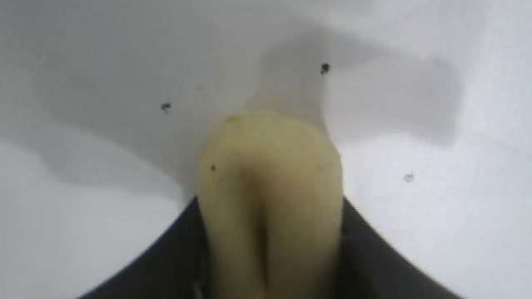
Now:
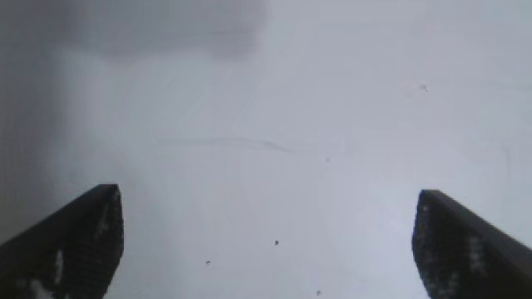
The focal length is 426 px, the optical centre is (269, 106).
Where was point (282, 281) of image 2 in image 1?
[326, 115]
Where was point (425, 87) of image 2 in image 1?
out of view
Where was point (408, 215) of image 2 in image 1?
out of view
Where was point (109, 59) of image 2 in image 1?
out of view
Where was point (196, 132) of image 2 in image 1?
out of view
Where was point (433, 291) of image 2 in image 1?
on the gripper
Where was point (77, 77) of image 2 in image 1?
out of view
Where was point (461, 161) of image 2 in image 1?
out of view
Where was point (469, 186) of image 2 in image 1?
out of view
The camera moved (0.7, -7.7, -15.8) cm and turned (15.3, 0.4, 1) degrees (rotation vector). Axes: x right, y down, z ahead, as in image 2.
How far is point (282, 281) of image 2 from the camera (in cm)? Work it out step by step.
In image 1: (326, 115)
Lens distortion: small
With the camera's turn undone = (326, 115) rotated by (-15.3, -0.4, -1) degrees = (326, 231)
Shift in y = 231 - 281 = -50 px
Pixels from centre = 231 - 106 = 125 px
Depth = (focal length * move down - pixels from centre * move ahead) / shift = (426 * (-7.7) - 125 * (-15.8)) / (-50) = (-3280.2 - (-1975)) / (-50) = -1305.2 / (-50) = 26.1 cm
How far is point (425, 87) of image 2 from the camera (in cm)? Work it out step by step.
In image 1: out of view, so can't triangulate
Depth: about 26.3 cm
